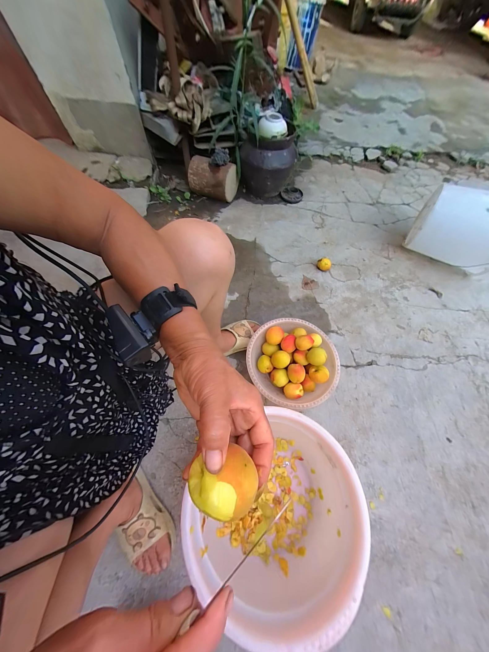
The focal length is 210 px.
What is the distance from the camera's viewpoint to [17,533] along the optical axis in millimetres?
254

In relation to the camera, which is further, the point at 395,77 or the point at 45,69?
the point at 395,77

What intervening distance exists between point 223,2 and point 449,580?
226.0 cm

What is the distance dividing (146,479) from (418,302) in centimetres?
111.4

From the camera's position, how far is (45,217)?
18.9 cm

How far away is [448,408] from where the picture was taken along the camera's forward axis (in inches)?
25.61

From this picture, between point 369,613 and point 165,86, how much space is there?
1795mm

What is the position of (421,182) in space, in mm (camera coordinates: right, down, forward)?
(1040, -843, 1215)

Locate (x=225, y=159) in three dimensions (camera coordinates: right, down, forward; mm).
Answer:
(-81, -712, 885)

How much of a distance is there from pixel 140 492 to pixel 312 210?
129.0 centimetres

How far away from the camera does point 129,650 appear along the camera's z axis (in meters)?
0.127

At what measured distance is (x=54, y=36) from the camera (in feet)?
2.334

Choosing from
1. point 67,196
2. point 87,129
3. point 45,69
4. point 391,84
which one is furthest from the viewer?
point 391,84

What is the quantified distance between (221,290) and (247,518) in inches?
21.59

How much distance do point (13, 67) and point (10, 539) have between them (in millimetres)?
1445

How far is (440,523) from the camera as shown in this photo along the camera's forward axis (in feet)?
1.720

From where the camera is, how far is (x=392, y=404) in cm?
65.5

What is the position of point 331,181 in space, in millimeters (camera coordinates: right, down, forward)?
(484, -804, 1155)

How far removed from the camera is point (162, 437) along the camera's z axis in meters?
0.581

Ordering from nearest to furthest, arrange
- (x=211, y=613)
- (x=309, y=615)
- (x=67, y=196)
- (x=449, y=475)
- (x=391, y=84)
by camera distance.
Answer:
1. (x=211, y=613)
2. (x=67, y=196)
3. (x=309, y=615)
4. (x=449, y=475)
5. (x=391, y=84)

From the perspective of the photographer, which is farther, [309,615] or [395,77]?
[395,77]

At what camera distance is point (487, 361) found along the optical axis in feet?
2.392

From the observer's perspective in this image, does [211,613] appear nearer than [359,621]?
Yes
